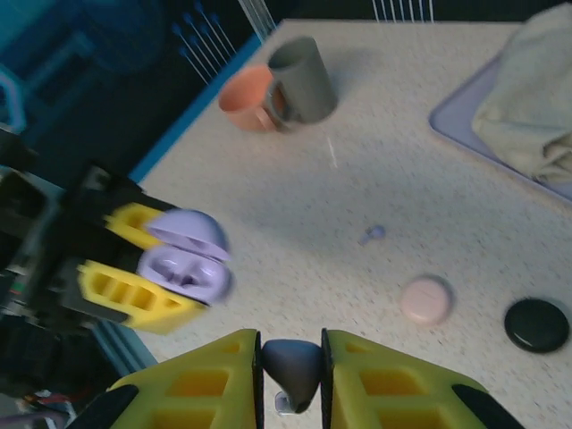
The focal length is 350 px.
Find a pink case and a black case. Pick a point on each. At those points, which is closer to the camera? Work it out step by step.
Pink case: pixel (425, 299), depth: about 35.5 cm
Black case: pixel (536, 323), depth: about 30.5 cm
Compare the depths: 30.5 < 35.5
Closer: black case
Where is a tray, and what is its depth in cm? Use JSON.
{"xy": [451, 121], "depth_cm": 47.4}
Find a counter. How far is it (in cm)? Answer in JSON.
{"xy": [420, 170], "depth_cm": 45.9}
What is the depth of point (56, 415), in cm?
49.0
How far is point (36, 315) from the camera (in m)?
0.188
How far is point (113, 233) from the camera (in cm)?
21.3
